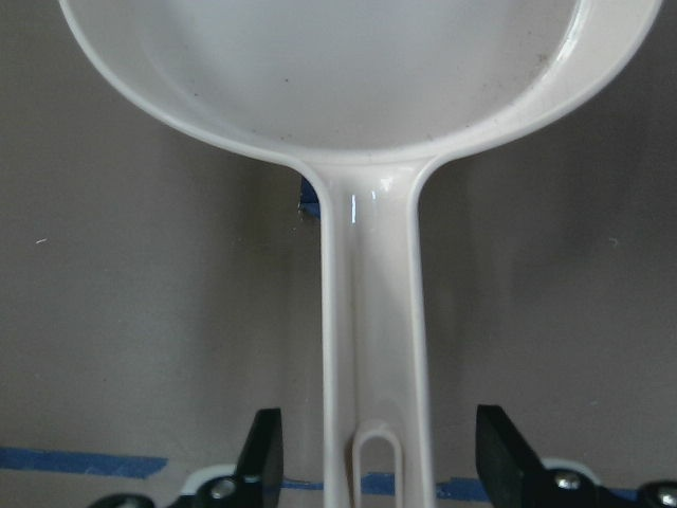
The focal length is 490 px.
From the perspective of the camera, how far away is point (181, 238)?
216 mm

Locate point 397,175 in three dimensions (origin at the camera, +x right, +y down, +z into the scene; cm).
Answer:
(1.9, -2.6, 16.1)

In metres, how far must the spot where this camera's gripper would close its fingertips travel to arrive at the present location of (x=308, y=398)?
0.064

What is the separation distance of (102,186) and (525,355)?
199 mm

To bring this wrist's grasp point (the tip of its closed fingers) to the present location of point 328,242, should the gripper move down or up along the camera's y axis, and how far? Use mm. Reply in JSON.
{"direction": "up", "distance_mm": 61}

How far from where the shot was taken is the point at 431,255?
8.41 inches

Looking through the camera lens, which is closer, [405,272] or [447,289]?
[405,272]

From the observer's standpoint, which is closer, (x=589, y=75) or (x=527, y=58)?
(x=589, y=75)

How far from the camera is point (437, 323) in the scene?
215 millimetres

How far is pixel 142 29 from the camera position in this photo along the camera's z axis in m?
0.195

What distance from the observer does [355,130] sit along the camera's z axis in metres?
0.212

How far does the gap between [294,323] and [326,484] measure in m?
0.082

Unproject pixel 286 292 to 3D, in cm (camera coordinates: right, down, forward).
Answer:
(-2.4, 1.7, 21.6)

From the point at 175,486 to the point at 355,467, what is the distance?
11.6cm

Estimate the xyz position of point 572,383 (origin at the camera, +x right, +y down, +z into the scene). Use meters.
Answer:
(0.102, 0.057, 0.216)

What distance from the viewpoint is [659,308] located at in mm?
213

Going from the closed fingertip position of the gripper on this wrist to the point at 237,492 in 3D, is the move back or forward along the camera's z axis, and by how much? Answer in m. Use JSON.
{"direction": "back", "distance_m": 0.053}

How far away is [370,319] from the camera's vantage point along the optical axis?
0.511 ft

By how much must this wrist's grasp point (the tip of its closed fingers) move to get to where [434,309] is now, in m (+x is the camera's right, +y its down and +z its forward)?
(0.029, -0.033, 0.055)

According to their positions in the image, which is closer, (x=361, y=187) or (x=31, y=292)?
(x=361, y=187)

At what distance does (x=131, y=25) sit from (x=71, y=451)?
0.185 m

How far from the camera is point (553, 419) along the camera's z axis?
21.7 cm

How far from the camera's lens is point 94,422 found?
22.1 cm

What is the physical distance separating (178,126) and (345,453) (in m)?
0.134

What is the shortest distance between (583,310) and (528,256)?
3.4 centimetres
